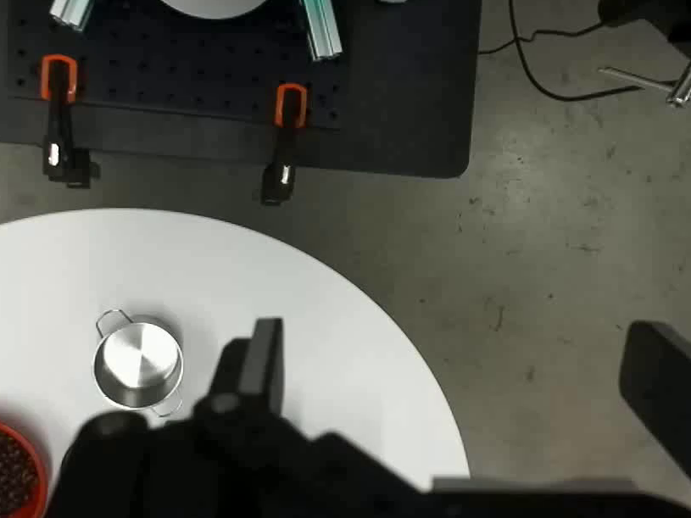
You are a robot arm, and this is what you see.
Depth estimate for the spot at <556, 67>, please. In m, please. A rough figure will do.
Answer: 1.60 m.
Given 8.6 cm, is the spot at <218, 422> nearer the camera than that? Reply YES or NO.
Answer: NO.
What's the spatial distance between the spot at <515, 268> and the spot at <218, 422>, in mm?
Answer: 1587 mm.
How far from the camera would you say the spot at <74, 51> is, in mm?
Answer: 545 mm.
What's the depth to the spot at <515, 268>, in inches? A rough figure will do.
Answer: 64 in.
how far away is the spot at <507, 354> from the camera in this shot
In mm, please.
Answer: 1644 mm.
